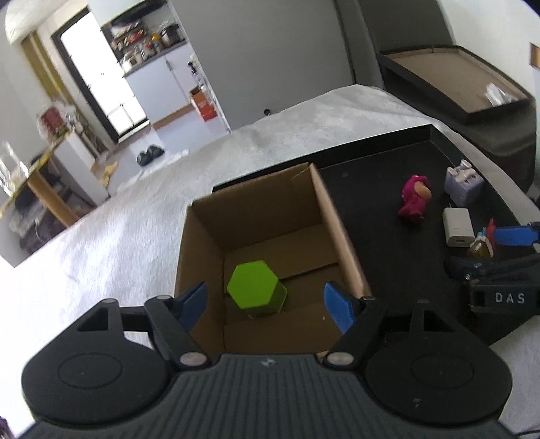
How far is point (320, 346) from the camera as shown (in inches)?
8.41

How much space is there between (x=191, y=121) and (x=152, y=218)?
1900 mm

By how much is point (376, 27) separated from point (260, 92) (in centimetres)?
95.1

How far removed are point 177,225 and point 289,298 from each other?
0.868 ft

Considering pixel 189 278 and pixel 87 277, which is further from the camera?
pixel 87 277

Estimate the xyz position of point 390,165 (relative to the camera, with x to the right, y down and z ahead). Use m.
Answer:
(0.190, -0.091, 0.347)

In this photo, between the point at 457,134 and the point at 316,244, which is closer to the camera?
the point at 316,244

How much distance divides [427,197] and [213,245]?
0.274 metres

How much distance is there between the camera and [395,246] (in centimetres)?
26.4

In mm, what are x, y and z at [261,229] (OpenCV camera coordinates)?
(-7, 5, 307)

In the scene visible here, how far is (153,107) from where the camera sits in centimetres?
215.9

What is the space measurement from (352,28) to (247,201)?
144.0 centimetres

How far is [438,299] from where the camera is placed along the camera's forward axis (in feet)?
0.674

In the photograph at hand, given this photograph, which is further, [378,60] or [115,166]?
[115,166]

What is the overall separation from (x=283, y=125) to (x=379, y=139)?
0.242m

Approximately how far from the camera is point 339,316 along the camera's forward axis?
0.110 m

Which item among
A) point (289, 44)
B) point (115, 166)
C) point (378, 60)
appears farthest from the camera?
point (115, 166)

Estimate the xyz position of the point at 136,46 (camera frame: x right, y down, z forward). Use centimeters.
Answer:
(-135.1, -185.2, 184.7)

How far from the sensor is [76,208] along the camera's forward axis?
1.300 meters

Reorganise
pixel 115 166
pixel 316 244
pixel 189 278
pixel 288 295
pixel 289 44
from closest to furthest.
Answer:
pixel 189 278 → pixel 288 295 → pixel 316 244 → pixel 289 44 → pixel 115 166

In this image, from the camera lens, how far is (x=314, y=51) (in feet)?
4.004

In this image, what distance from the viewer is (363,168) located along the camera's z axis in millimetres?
361

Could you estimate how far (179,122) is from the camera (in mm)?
2184
